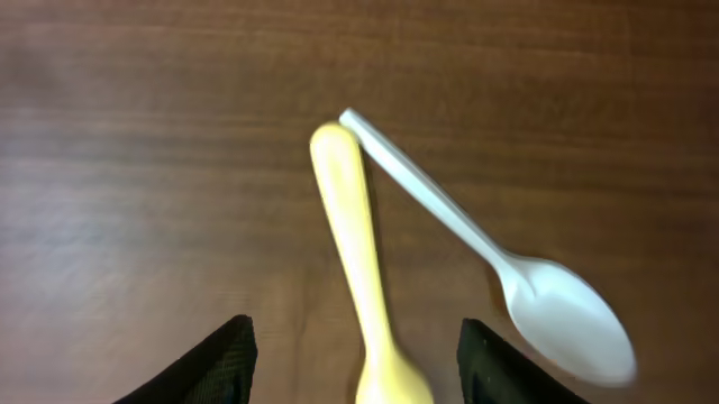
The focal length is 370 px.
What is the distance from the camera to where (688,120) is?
0.19 meters

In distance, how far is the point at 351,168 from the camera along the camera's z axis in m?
0.17

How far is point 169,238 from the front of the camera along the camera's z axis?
0.17m

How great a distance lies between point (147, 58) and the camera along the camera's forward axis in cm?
17.6

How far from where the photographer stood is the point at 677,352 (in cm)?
17.3

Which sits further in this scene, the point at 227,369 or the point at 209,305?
the point at 209,305

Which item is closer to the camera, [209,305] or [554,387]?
[554,387]

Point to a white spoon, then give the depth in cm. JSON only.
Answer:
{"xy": [539, 303], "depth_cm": 16.7}

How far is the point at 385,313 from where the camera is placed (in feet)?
0.55

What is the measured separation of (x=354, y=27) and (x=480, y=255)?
0.425ft

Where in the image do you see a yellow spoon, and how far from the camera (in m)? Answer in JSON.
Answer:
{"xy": [357, 247], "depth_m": 0.167}

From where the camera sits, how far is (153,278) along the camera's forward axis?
0.16 meters

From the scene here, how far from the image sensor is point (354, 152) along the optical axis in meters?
0.17

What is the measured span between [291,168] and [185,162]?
1.94 inches

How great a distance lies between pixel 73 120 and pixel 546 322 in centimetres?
24.0

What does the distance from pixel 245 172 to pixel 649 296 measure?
0.672ft

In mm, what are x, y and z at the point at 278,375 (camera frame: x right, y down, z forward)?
(-35, 78, 161)

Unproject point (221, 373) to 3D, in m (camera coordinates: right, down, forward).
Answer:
(-0.027, 0.035, 0.073)

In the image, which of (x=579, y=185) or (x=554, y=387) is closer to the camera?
(x=554, y=387)
